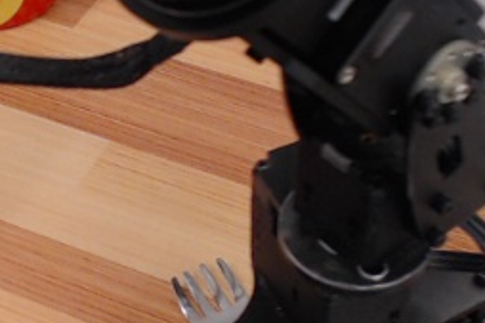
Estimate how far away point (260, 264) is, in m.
0.348
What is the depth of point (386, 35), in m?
0.224
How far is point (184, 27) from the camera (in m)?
0.191
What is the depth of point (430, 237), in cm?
28.3
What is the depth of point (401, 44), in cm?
22.9
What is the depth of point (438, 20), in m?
0.232
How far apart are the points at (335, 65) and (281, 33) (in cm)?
1.7
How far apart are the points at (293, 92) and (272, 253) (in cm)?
6.5
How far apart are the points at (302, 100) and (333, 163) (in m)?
0.020
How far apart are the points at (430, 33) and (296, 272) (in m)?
0.103
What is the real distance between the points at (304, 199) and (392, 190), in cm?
3.1
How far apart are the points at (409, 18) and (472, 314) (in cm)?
15.6
